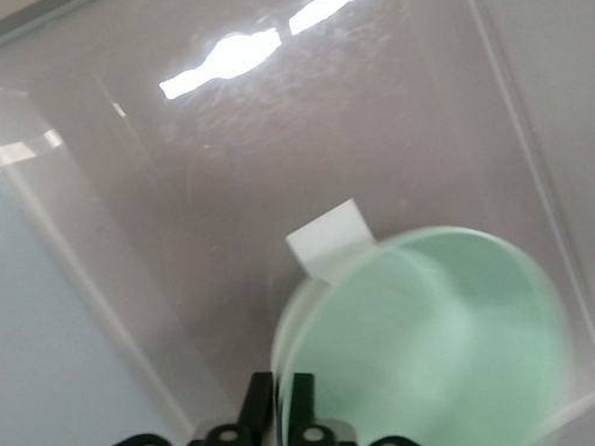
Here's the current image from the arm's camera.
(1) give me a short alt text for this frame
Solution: Gripper at a green cup in a clear bin
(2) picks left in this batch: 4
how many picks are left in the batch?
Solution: There are 4 picks left.
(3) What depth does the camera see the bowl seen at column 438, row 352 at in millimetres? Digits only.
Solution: 199
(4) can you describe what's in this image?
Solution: A black gripper is at the edge of a pale green round container, with a small white square piece beside it, inside a clear plastic bin.
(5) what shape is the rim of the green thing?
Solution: round, roughly circular
